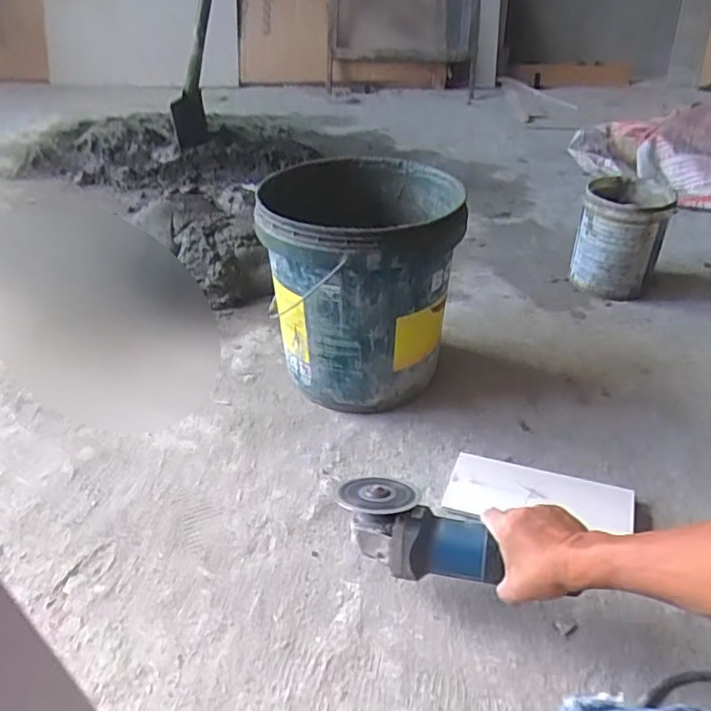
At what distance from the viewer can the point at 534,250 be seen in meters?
1.389

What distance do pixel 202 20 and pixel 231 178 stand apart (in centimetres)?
45.5

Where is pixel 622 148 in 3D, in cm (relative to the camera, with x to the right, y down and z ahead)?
(75.5, -58.7, 173.5)

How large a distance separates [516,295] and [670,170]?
2.284 ft

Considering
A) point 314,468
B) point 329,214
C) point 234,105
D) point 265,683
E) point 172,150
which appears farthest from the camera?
point 234,105

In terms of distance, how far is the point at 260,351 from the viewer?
109.4cm

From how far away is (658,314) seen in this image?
115.9 cm

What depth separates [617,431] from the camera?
3.060ft

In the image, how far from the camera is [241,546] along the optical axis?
0.779 metres

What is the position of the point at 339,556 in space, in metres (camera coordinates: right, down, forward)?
(-0.020, 0.252, 0.769)

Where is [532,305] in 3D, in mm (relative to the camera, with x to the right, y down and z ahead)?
(349, -98, 1206)

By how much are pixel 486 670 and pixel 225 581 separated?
317mm

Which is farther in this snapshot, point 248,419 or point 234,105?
point 234,105

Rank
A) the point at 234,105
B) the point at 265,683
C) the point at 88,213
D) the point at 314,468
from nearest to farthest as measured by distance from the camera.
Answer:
1. the point at 265,683
2. the point at 314,468
3. the point at 88,213
4. the point at 234,105

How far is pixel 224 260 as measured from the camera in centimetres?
122.7

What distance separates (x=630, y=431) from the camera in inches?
36.74

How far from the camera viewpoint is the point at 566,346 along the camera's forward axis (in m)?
1.099

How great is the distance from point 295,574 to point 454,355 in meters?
0.483

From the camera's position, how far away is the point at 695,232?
1.456 metres

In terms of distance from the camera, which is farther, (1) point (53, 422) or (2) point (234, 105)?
(2) point (234, 105)

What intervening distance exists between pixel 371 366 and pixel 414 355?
0.071 m

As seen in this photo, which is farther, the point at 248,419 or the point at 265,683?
the point at 248,419

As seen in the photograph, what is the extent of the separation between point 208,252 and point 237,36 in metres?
1.782
